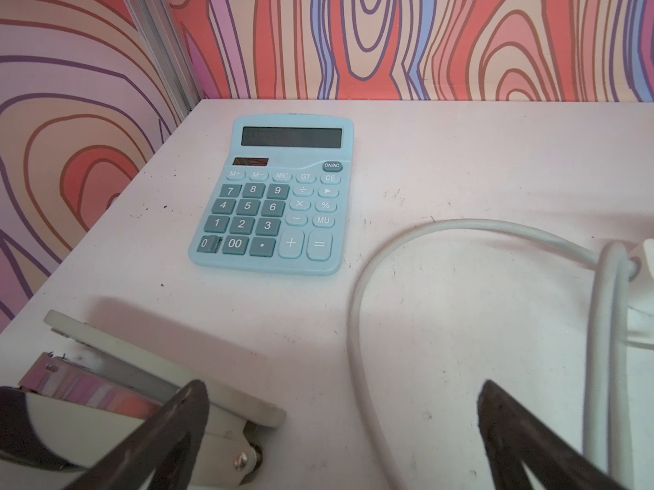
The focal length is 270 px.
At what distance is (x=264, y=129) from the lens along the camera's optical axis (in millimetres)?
260

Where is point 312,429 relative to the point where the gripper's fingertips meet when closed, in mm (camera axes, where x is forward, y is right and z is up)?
(52, -12, -43)

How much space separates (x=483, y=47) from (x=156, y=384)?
1.513ft

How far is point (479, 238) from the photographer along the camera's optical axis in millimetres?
213

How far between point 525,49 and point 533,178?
7.90 inches

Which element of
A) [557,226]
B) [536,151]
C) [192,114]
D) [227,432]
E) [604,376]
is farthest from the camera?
[192,114]

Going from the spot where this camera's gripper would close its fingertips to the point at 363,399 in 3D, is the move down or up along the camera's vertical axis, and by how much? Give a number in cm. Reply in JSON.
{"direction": "down", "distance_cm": 3.1}

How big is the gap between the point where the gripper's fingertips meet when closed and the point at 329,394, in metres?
0.068

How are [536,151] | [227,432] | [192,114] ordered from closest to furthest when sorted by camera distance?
[227,432] → [536,151] → [192,114]

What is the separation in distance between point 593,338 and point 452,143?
208 mm

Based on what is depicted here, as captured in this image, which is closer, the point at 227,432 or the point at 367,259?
the point at 227,432

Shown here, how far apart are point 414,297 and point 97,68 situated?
39.4 cm

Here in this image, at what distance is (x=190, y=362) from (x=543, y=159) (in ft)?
1.144

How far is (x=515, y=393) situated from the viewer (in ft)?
0.485

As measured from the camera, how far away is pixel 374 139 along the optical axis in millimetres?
309

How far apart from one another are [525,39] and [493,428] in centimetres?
42.7

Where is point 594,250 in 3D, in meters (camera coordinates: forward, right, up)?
(0.198, 0.201, -0.004)

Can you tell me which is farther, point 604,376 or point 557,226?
point 557,226

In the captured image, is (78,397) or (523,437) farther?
(78,397)

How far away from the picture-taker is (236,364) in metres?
0.172

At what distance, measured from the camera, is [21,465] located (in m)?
0.128

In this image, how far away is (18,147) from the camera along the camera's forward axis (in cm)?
24.3

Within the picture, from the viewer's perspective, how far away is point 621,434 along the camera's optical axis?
13.3 centimetres

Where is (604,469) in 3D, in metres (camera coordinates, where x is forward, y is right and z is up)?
(0.127, 0.133, -0.101)

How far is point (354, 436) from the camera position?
14.4cm

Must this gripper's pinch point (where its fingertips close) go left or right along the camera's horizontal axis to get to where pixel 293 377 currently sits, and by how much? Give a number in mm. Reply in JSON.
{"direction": "left", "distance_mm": 23}

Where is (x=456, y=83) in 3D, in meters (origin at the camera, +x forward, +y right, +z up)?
(0.371, 0.181, 0.210)
